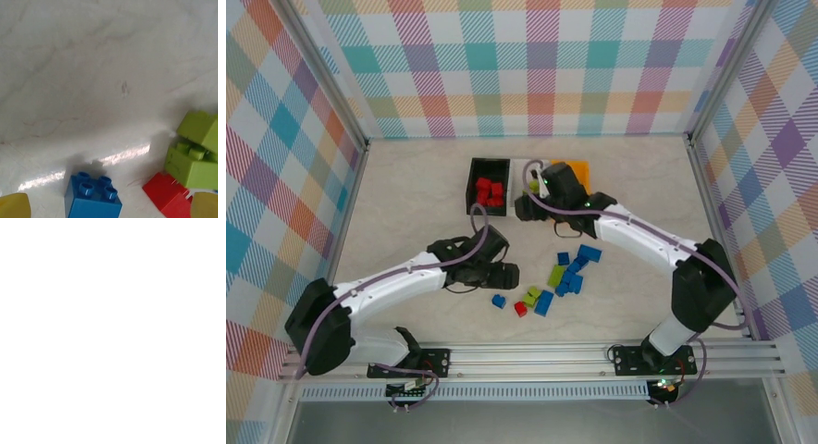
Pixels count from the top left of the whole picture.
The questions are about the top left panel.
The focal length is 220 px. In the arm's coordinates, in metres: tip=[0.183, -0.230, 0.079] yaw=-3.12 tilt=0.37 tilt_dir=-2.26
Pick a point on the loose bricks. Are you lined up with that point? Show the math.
Loose bricks: pixel (92, 201)
Spot straight below the gripper: (87, 156)
Gap right in the image ≈ -0.002 m
Gap up in the image ≈ -0.018 m
Image right, in the arm's axes = (cos(yaw), sin(yaw)) = (cos(-3.12), sin(-3.12)) = (-1.000, -0.022)
Image up, in the arm's axes = (-sin(yaw), cos(yaw)) = (0.022, -1.000)
Move = gap right * image right + gap up * image up = -0.002 * (-1.000, -0.022) + (-0.018) * (0.022, -1.000) = (0.002, 0.018) m
Goal = tip + move = (0.183, -0.230) + (0.002, 0.018) = (0.185, -0.212) m
Length of the move = sqrt(0.002^2 + 0.018^2) = 0.018 m
Lined up (within 0.02 m)? 0.018 < 0.02, so yes
